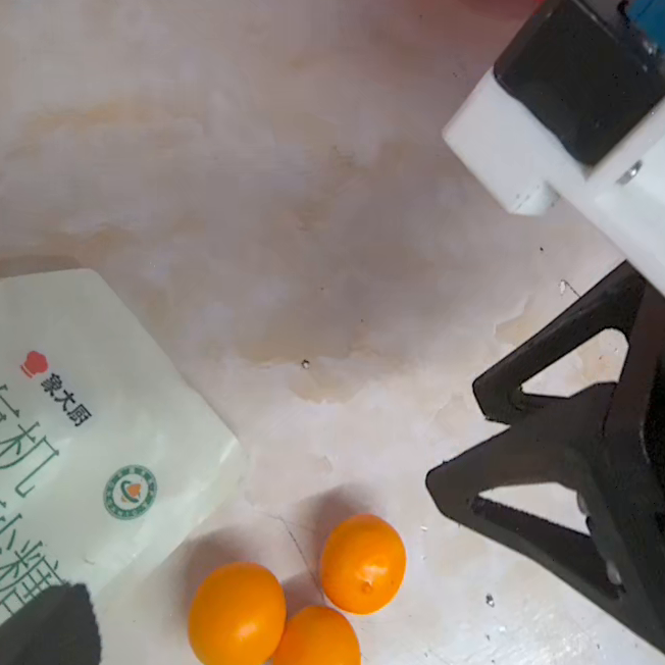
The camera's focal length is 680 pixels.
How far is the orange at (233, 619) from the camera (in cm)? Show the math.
Real size ~ 3.2 cm
Opposite edges: (189, 619), (286, 619)
Apparent size = 286 - 189 = 97 px
Distance = focal length * real size / apparent size = 680 * 3.2 / 97 = 22.4 cm
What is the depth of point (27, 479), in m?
0.236
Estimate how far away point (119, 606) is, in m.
0.242
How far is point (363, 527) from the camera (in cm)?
26.2
